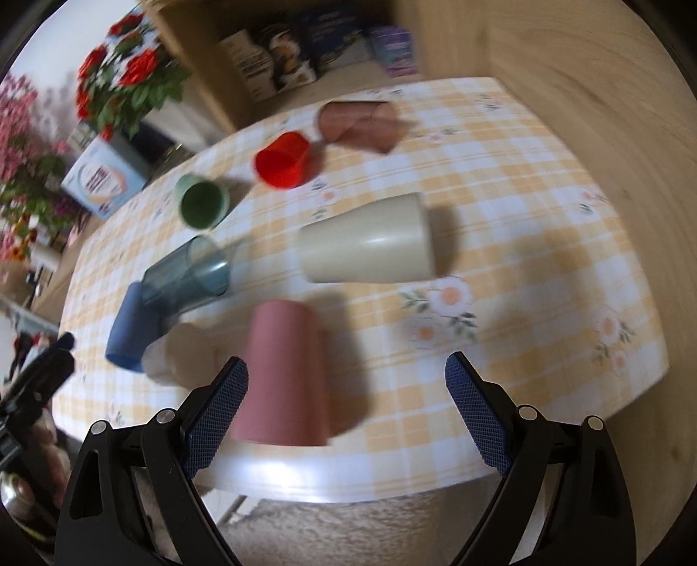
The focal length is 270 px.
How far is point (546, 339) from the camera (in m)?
0.180
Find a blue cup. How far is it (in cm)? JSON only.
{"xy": [136, 327], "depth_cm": 24.3}
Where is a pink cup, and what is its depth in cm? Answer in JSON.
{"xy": [284, 409], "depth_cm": 15.8}
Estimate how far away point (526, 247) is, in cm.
21.7
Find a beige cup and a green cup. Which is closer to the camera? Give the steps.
Beige cup: pixel (381, 240), depth ≈ 18.9 cm
Green cup: pixel (201, 199), depth ≈ 34.5 cm
Comparison: 18.9 < 34.5
Answer: beige cup
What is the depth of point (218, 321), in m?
0.274
